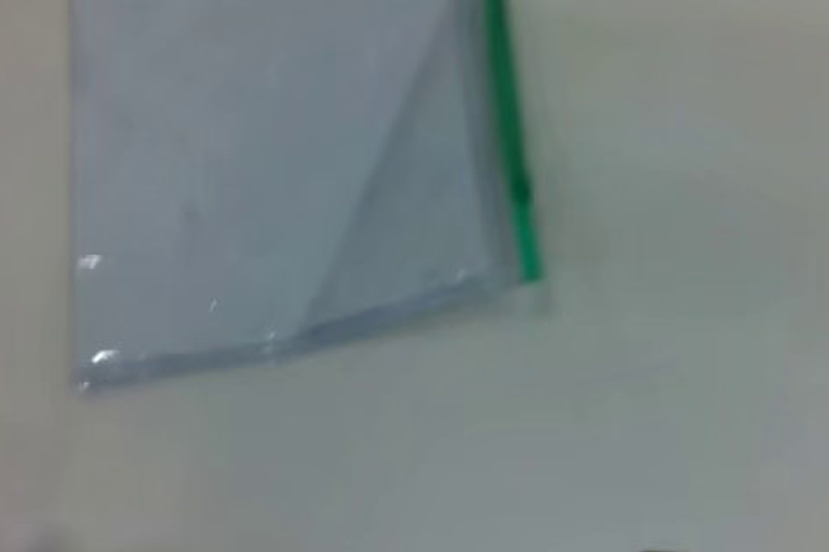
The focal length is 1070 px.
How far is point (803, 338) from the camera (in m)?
0.457
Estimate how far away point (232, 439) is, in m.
0.499
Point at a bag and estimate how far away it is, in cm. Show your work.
Pixel: (274, 133)
Edges: (71, 146), (523, 142)
Size in pixels = √((523 - 71)² + (146 - 142)²) = 452 px
True size ≈ 24.2 cm
Depth = focal length · true size / size in pixels = 1070 · 24.2 / 452 = 57.3 cm
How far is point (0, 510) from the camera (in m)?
0.512
